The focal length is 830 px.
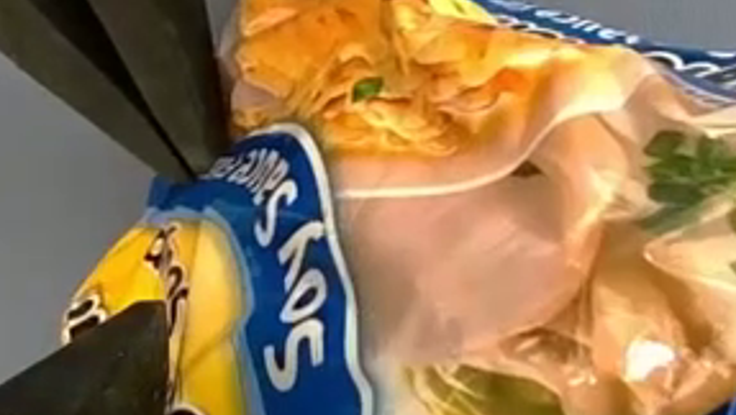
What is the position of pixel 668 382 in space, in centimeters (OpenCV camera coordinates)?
(2.6, 1.5, 7.4)

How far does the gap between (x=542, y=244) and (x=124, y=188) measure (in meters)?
0.125

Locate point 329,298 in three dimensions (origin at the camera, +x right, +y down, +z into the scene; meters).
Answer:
(-0.004, 0.010, 0.091)

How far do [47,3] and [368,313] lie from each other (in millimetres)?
81

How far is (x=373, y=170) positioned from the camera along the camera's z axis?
0.096m

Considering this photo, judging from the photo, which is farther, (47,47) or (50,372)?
(47,47)

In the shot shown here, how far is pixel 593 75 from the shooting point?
0.086 metres

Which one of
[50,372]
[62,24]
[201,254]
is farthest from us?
[62,24]

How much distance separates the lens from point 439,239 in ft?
0.289

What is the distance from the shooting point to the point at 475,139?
91 mm

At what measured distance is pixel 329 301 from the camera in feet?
0.299

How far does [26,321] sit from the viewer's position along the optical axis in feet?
0.632

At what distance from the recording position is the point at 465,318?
0.273 feet

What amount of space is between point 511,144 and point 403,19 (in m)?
0.026

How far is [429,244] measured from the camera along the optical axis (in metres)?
0.088

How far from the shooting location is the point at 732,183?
79 millimetres

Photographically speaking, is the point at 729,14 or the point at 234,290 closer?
the point at 234,290

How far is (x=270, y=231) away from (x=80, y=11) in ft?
0.204

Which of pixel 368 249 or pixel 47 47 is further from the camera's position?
pixel 47 47

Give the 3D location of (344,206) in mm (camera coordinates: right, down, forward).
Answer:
(-3, 0, 95)

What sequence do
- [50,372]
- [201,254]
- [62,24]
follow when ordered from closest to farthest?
[50,372], [201,254], [62,24]

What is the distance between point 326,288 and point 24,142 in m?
0.138
